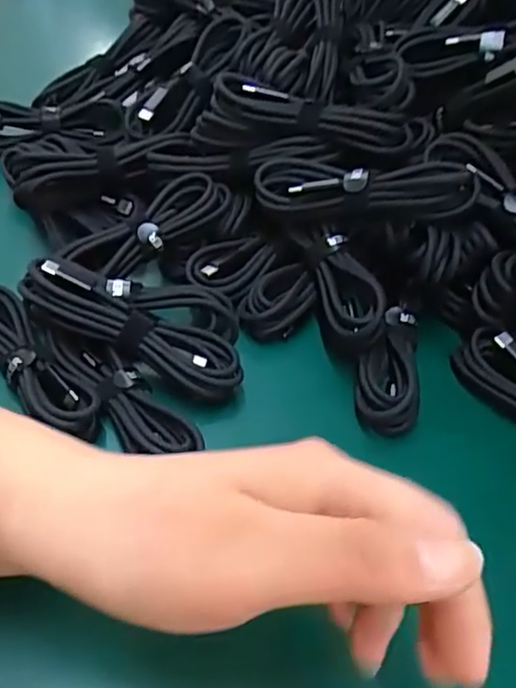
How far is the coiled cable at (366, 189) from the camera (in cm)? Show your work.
Edges: (253, 189), (480, 189)
Actual span ≈ 12.0 cm
Span in the image = 480 - 253 = 227 px
Focal length ≈ 600 px
Distance from the camera = focal length × actual span / span in the image = 600 × 12.0 / 227 = 31.7 cm
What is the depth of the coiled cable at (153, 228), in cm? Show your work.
Edges: (83, 267), (224, 185)
Actual span ≈ 9.2 cm
Span in the image = √((224 - 83)² + (267 - 185)²) = 163 px
Distance from the camera = focal length × actual span / span in the image = 600 × 9.2 / 163 = 33.9 cm
